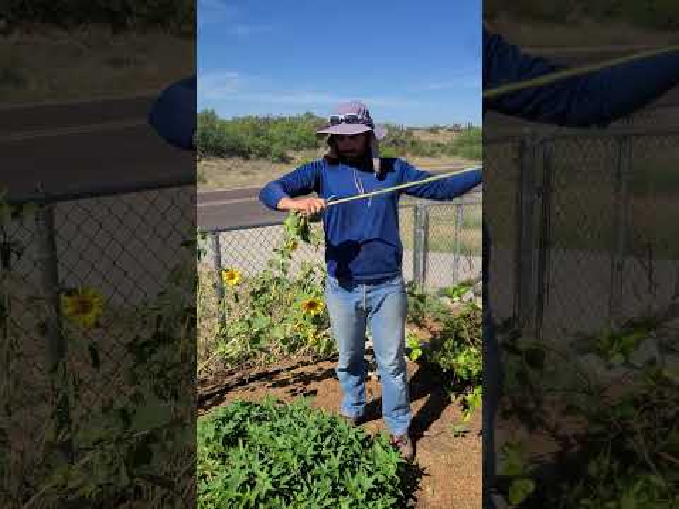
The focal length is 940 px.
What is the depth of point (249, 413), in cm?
476.9
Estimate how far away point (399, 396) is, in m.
5.155
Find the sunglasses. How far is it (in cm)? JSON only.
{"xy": [348, 119], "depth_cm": 474.0}
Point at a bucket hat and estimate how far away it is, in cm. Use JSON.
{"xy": [352, 120], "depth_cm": 473.8}
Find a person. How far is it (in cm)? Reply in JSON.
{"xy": [362, 255], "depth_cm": 492.5}
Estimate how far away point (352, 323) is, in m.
5.131
